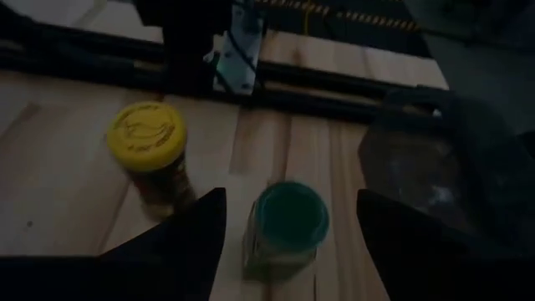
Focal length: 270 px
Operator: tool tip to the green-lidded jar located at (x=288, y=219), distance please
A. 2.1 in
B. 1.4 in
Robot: A
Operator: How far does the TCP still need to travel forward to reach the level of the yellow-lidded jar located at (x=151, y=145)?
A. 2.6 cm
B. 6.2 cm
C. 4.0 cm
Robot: B
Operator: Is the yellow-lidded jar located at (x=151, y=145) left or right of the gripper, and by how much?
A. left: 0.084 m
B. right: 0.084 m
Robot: A
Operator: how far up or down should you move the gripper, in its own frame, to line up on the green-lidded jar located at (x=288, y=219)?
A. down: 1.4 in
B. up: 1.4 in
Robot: A
